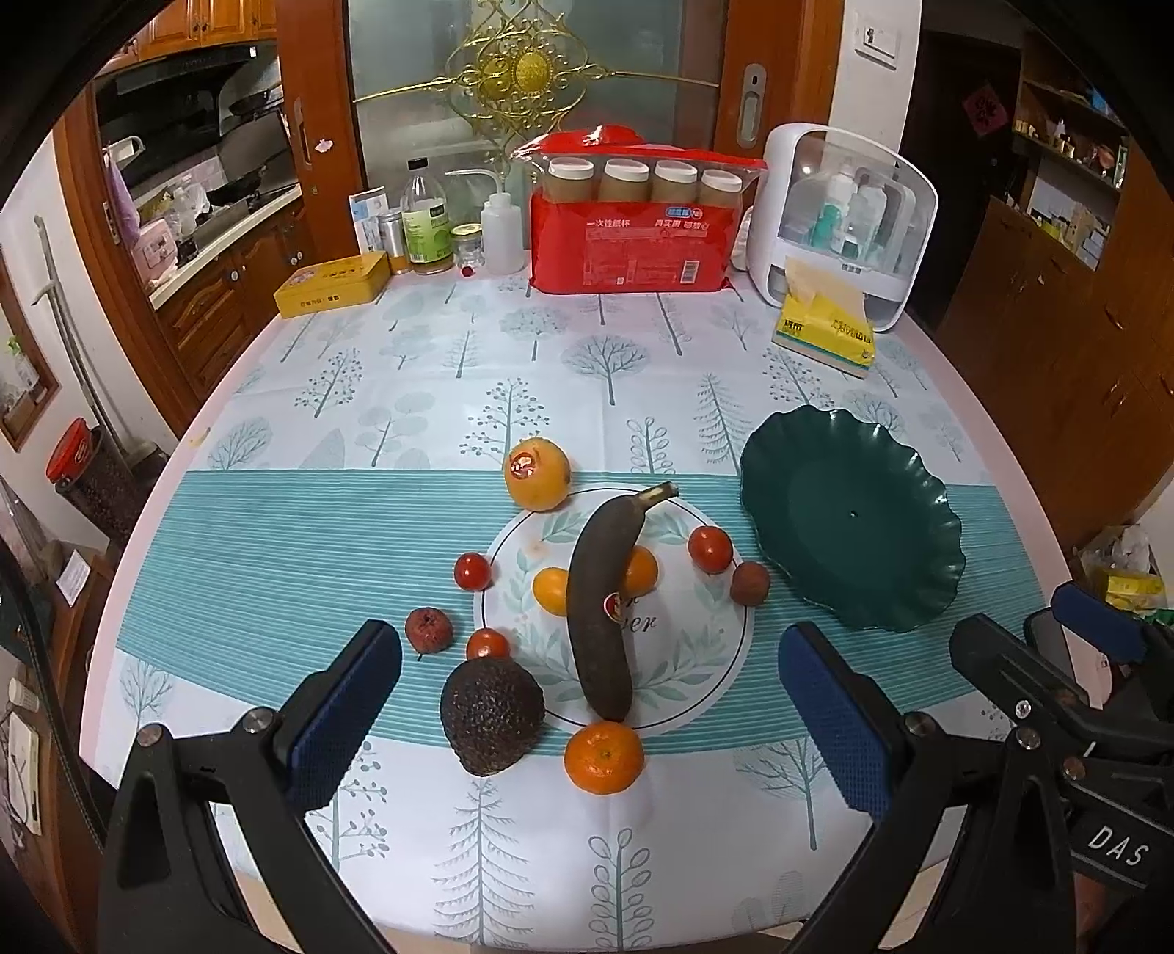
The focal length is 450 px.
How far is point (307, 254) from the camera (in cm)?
158.1
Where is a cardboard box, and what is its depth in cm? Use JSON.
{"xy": [340, 282], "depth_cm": 55.7}
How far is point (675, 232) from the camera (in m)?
0.51
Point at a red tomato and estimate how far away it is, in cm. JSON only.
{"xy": [711, 548], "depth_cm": 31.7}
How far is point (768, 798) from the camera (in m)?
0.23
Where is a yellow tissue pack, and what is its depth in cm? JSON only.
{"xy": [817, 329], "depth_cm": 48.5}
